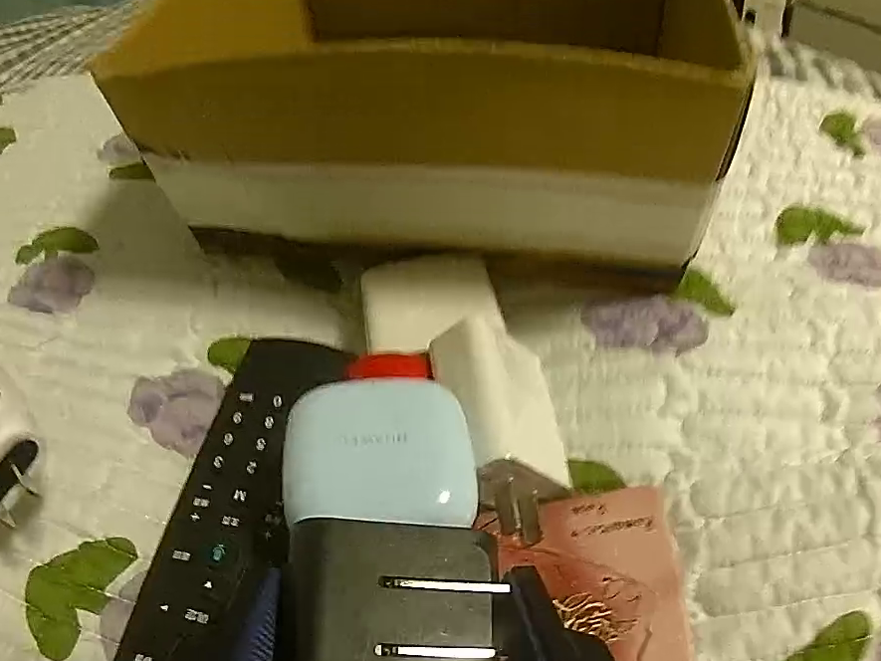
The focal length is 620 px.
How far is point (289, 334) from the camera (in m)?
0.240
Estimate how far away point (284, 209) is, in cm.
21.7
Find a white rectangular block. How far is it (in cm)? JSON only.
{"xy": [422, 294], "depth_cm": 22.0}
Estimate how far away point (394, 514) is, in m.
0.140
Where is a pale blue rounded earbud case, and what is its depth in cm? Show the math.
Pixel: (379, 458)
Endpoints: (283, 449), (472, 453)
Apparent span = sqrt((472 - 283)**2 + (453 - 449)**2) = 189 px
Real span ~ 4.7 cm
Depth = focal length * real span / apparent span = 620 * 4.7 / 189 = 15.4 cm
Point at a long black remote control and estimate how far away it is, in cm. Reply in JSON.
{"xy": [215, 528], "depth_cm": 17.4}
